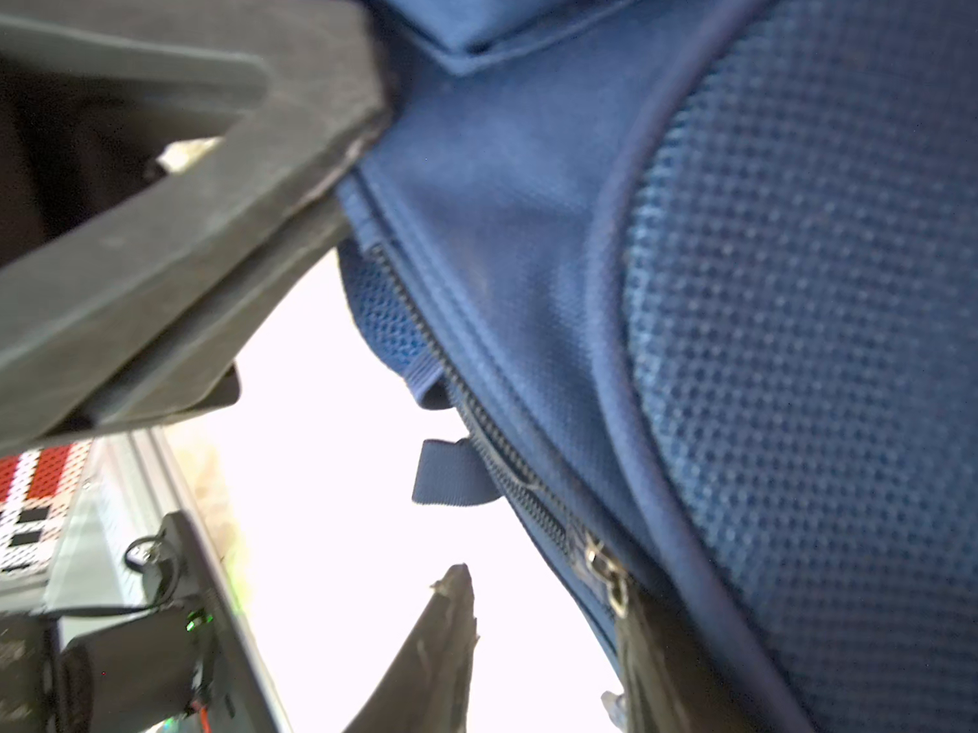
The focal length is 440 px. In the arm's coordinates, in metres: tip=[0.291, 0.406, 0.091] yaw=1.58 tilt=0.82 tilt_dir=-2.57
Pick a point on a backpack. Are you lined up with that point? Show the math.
Backpack: at (857, 305)
Going straight down, the gripper lands at: (646, 540)
Gap right in the image ≈ 0.060 m
Gap up in the image ≈ 0.048 m
Image right, in the arm's axes = (cos(yaw), sin(yaw)) = (cos(1.58), sin(1.58)) = (-0.009, 1.000)
Image up, in the arm's axes = (-sin(yaw), cos(yaw)) = (-1.000, -0.009)
Move = gap right × image right + gap up × image up = 0.060 × (-0.009, 1.000) + 0.048 × (-1.000, -0.009) = (-0.049, 0.060) m
New position = tip + move = (0.291, 0.406) + (-0.049, 0.060) = (0.242, 0.466) m
Length of the move = √((-0.049)² + 0.060²) = 0.077 m
Lined up (within 0.02 m)? 0.077 ≥ 0.02, so no
